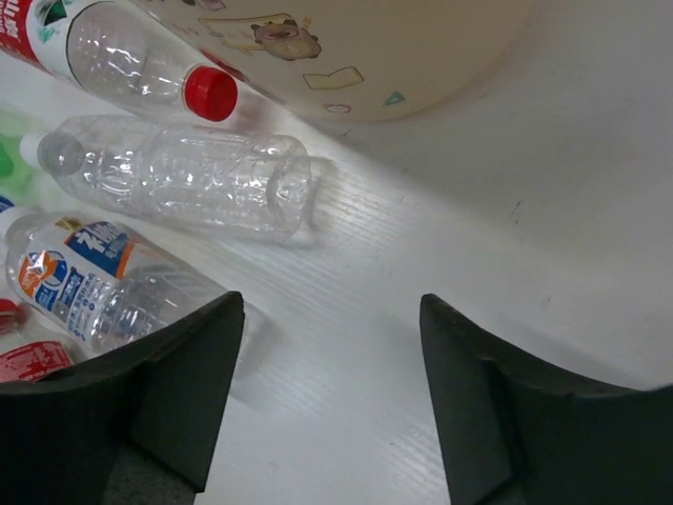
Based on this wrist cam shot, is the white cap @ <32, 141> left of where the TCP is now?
yes
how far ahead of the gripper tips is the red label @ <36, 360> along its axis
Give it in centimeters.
The forward distance from the fingertips along the approach axis to the red label @ <36, 360> is 4 centimeters.
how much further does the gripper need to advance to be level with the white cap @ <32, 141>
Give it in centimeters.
The approach depth from the fingertips to the white cap @ <32, 141> is about 17 centimeters.
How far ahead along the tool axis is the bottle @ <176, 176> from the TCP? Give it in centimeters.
Along where the gripper points, the separation between its tips and the bottle @ <176, 176> is 13 centimeters.
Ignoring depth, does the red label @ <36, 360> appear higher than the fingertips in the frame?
No.
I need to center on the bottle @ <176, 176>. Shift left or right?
Relative to my fingers, the bottle @ <176, 176> is on my left.
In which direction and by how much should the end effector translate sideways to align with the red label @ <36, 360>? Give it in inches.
With respect to the gripper tips, the lateral displacement of the red label @ <36, 360> is 8 inches left.
